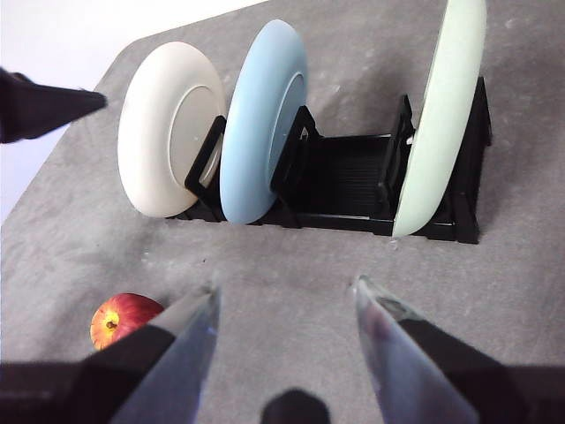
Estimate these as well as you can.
To land on the apple, should the plate at 175,97 move up or down on screen? Answer: down
How should the gripper move sideways to line up with the apple: to the left or to the right? Answer: left
Which way do you shift the gripper sideways to narrow the gap between it and the plate at 175,97? Answer: left
